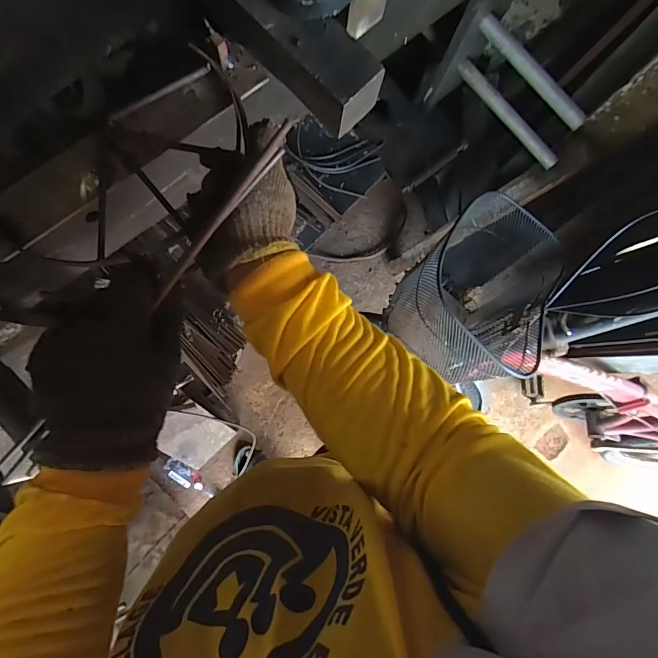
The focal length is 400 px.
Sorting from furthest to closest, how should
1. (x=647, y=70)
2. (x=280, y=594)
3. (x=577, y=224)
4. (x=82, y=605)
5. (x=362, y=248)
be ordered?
(x=362, y=248) > (x=577, y=224) > (x=647, y=70) > (x=82, y=605) > (x=280, y=594)

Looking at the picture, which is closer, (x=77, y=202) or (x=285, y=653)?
(x=285, y=653)

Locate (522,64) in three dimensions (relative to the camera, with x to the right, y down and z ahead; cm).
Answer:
(30.4, -41.6, 63.7)

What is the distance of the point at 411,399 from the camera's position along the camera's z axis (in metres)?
0.290

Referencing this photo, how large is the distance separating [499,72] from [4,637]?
4.200ft

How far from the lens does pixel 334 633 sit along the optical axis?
0.193m

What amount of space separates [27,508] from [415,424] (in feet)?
0.828

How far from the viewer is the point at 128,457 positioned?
27.1 cm

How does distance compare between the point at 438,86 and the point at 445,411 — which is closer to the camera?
the point at 445,411

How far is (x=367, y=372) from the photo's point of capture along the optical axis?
0.296m

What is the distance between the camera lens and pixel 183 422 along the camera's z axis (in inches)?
41.77

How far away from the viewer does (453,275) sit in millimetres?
911

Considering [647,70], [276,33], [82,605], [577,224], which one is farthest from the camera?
[577,224]

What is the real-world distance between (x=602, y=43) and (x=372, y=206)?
2.268 feet

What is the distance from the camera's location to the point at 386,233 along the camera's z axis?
1.321 meters

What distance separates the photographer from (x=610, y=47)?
72.1cm

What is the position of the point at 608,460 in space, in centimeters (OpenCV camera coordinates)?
(93.5, 44.0, 135.3)

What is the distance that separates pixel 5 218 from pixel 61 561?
0.264 metres

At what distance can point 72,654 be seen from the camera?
0.245 m

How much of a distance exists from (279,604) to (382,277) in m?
1.156

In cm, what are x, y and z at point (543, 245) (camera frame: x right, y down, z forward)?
(46.3, -18.0, 87.4)

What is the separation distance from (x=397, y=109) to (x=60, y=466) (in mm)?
980

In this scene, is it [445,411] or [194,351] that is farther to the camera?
[194,351]
